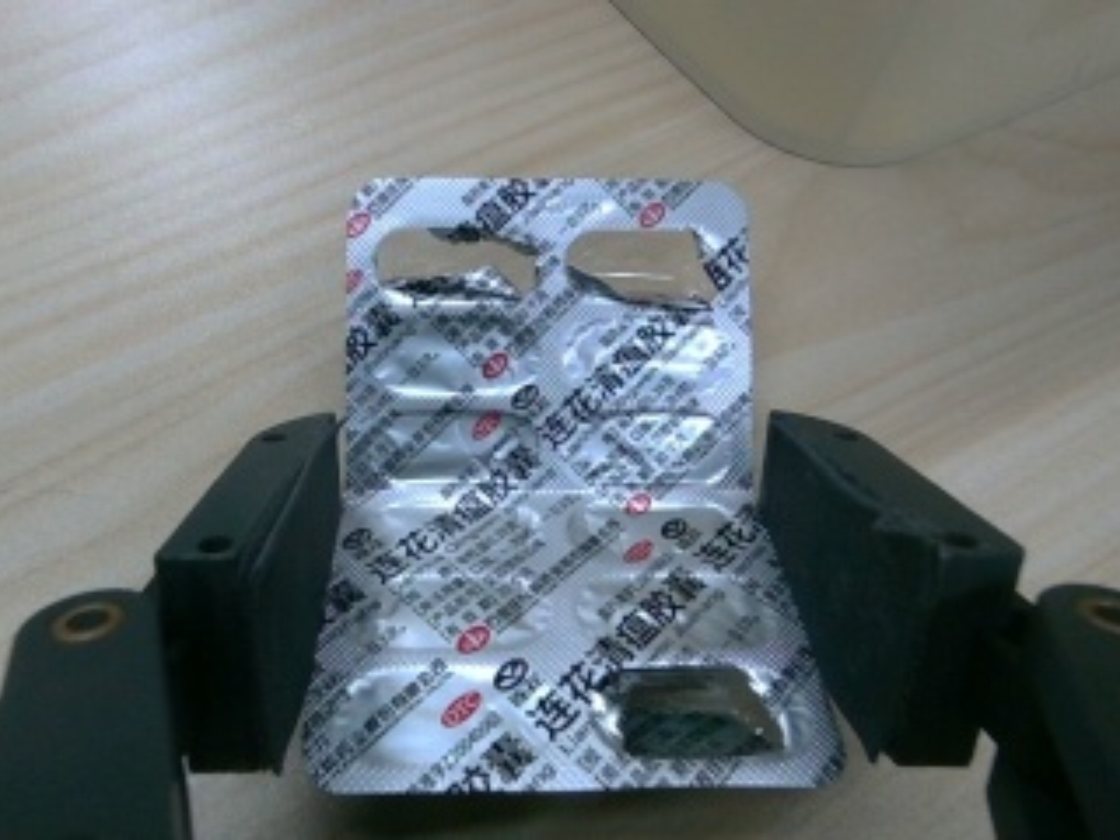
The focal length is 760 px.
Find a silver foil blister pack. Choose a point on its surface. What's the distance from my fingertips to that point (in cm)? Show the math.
Where the fingertips would meet: at (561, 470), depth ≈ 11.4 cm
Silver foil blister pack: at (561, 645), depth ≈ 8.2 cm
Ahead = object depth - fingertip depth = 8.2 - 11.4 = -3.2 cm
Right of the fingertips ≈ -0.3 cm
Down from the fingertips ≈ 1.7 cm
Total distance = √(ahead² + right² + down²) = √((-3.2)² + (-0.3)² + 1.7²) = 3.6 cm
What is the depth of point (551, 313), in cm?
9.6
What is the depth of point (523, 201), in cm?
9.9
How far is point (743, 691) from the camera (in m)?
0.080
